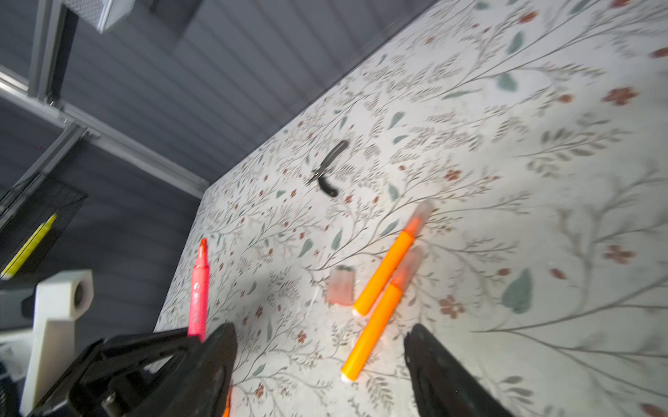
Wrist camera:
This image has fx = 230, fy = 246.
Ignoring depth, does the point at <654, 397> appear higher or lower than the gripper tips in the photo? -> The point at <654, 397> is lower in the photo.
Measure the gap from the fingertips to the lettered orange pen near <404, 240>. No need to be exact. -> 174 mm in a straight line.
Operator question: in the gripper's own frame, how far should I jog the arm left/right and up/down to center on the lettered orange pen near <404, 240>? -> Move 89 mm right and 55 mm down.
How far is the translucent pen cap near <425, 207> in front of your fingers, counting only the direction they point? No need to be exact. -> Around 157 mm to go.
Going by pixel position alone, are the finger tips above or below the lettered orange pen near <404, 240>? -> In the frame, the finger tips are below the lettered orange pen near <404, 240>.
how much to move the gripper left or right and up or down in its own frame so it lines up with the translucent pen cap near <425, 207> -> Move 113 mm right and 27 mm down.
